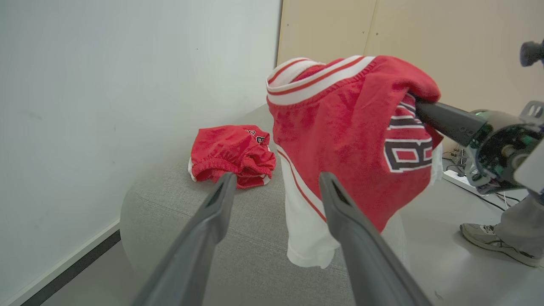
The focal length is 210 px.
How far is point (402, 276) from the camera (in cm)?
5.5
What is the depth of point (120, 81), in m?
0.537
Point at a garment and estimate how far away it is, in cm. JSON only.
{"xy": [231, 150], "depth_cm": 36.3}
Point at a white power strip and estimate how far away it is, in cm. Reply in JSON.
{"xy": [450, 175], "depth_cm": 110.2}
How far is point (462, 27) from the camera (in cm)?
97.6
